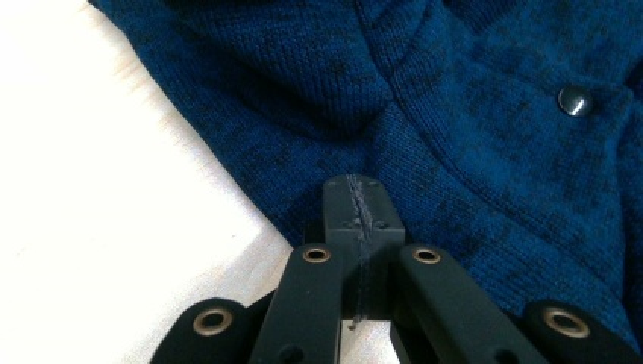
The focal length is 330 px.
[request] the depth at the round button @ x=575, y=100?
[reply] Approximately 128 mm
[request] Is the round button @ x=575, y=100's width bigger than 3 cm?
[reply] No
